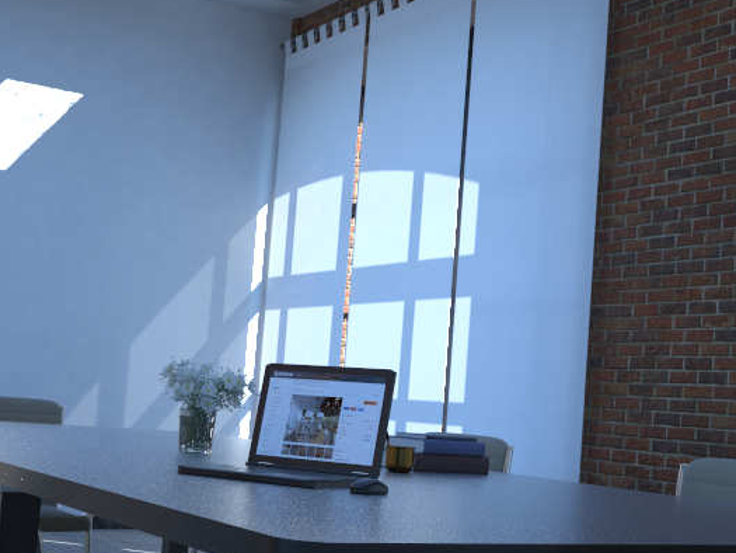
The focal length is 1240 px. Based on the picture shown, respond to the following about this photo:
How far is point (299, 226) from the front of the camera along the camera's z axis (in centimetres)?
922

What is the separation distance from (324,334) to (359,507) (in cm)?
642

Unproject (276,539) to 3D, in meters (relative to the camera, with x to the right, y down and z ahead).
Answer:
(-0.12, 0.36, 1.68)

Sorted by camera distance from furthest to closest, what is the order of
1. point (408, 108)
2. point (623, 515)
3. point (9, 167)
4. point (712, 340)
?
point (9, 167) > point (408, 108) > point (712, 340) > point (623, 515)

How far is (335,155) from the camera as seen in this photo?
8870 millimetres

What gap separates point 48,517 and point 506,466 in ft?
7.55

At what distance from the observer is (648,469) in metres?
5.92

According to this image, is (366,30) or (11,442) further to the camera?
(366,30)

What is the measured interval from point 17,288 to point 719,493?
20.4 feet

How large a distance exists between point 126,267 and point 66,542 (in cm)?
210

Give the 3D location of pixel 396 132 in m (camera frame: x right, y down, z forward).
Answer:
(0.19, -0.94, 8.19)

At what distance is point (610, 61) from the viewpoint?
258 inches

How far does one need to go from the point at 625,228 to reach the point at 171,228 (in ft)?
13.4

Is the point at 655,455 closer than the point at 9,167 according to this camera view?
Yes

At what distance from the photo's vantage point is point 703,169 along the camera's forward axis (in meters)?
5.86

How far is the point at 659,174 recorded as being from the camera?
612cm

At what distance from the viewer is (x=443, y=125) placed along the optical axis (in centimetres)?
771

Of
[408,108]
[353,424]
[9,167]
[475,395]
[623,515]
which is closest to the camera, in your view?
[623,515]

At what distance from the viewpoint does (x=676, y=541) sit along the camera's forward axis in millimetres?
2044

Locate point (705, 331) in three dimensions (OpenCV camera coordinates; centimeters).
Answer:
(157, 26, 572)

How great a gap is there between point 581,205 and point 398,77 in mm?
2194

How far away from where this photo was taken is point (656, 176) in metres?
6.13

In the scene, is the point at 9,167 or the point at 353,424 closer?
the point at 353,424
